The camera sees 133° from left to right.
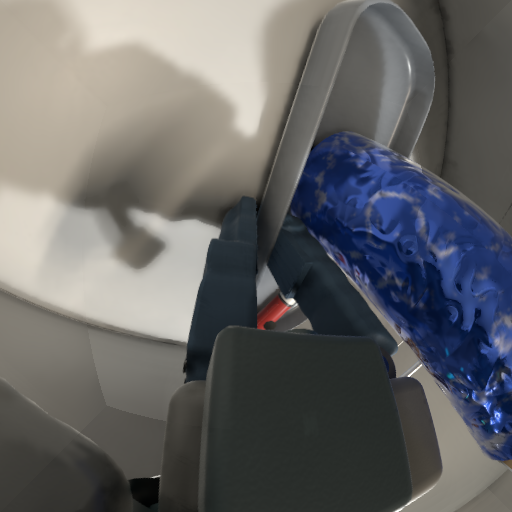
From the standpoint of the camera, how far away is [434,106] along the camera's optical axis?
0.497ft

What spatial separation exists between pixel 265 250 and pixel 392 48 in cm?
17.0

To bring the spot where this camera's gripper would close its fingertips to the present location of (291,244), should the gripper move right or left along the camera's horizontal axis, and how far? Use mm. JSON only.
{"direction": "right", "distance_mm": 21}

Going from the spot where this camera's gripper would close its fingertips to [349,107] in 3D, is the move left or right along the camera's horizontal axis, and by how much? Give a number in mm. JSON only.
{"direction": "right", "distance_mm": 61}

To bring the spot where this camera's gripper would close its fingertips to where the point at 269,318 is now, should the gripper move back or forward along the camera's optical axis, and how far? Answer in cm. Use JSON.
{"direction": "forward", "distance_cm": 5.9}

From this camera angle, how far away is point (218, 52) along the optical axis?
72 mm

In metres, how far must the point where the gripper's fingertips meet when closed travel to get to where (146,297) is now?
0.10

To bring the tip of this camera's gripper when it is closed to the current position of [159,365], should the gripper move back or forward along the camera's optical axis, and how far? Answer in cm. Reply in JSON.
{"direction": "forward", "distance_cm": 3.7}

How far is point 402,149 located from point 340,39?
0.367ft

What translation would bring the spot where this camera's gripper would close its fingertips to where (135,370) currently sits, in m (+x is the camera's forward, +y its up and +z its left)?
(0.008, -0.126, 0.103)

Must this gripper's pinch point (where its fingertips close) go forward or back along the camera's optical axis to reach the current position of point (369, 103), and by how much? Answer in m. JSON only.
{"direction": "back", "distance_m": 0.039}

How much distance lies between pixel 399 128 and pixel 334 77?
107 millimetres

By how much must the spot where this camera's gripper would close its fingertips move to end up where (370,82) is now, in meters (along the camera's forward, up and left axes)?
(-0.051, 0.086, -0.077)

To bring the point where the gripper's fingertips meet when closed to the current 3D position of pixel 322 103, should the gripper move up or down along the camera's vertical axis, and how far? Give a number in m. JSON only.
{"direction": "up", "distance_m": 0.041}

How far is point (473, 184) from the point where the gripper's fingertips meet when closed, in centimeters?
34.7

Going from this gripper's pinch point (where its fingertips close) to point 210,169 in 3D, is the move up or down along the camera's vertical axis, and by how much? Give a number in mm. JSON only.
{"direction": "up", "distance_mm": 24}

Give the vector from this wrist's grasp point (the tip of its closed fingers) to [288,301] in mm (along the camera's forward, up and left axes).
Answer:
(52, -67, -33)

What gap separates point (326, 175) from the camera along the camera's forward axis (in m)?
0.10

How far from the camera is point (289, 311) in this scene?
257 mm

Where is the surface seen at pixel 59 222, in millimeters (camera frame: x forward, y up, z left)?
(88, 19, 110)
